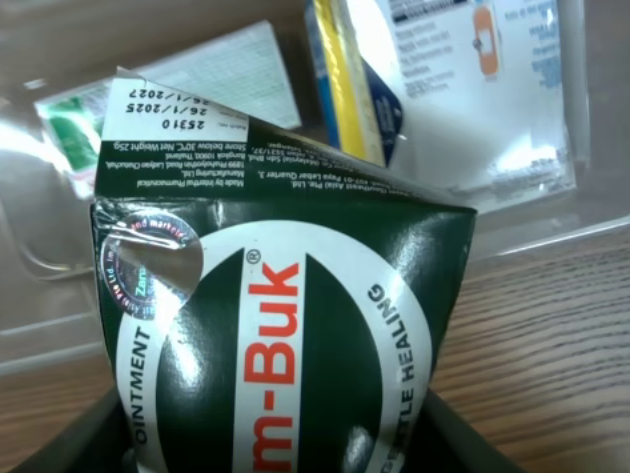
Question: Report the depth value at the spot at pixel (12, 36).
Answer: 21.7 cm

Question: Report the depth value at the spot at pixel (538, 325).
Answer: 29.3 cm

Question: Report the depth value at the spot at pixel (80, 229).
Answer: 24.3 cm

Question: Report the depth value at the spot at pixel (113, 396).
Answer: 7.4 cm

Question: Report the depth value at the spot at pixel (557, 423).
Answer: 31.2 cm

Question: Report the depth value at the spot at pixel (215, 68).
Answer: 20.6 cm

